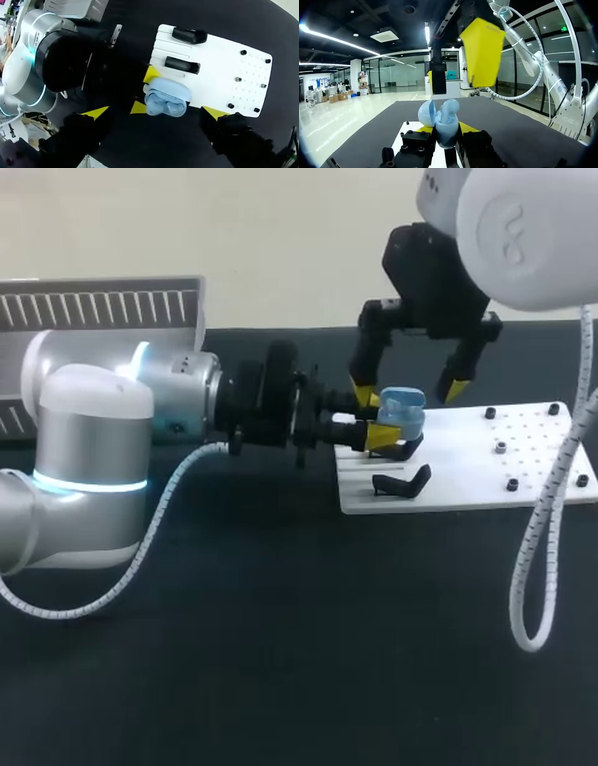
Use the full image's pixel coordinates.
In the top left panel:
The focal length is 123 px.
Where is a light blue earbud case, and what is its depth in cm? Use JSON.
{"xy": [167, 98], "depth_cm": 12.9}
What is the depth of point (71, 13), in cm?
33.2
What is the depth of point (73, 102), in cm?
31.1
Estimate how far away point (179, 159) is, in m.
0.248
